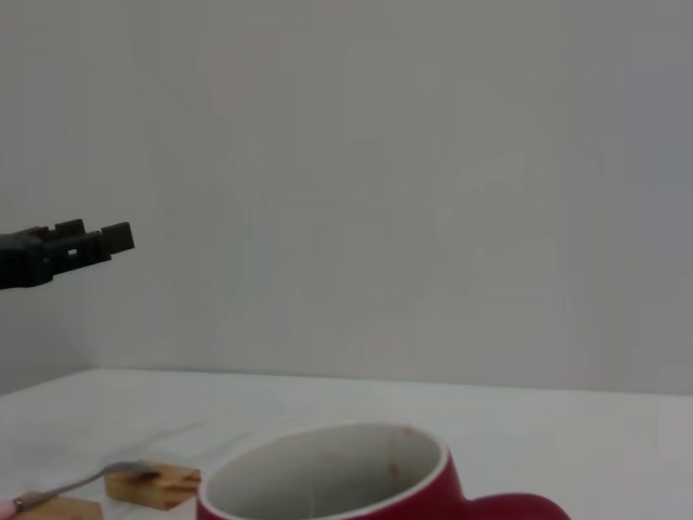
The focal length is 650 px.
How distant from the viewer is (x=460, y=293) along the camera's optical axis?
0.519m

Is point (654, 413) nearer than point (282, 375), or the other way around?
point (654, 413)

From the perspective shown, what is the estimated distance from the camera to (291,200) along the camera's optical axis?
592 millimetres

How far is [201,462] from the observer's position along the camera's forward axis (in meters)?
0.436

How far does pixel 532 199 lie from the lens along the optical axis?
474 millimetres

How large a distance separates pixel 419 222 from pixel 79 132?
42.5 centimetres

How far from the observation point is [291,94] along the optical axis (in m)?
0.571

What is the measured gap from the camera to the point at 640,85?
421 millimetres

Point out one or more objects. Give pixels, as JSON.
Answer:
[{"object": "red cup", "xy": [326, 477]}]

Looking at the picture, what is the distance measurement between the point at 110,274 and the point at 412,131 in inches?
16.44

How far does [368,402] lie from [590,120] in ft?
0.862

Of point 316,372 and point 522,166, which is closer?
point 522,166

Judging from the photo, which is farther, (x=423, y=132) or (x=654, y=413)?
(x=423, y=132)

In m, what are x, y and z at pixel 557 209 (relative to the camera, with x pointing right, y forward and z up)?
(0.144, 0.466, 0.037)

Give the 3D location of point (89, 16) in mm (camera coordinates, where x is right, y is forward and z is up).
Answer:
(-276, 690, 255)

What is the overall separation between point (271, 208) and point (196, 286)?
136mm

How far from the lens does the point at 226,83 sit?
60.8 centimetres

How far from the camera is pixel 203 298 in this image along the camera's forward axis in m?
0.680
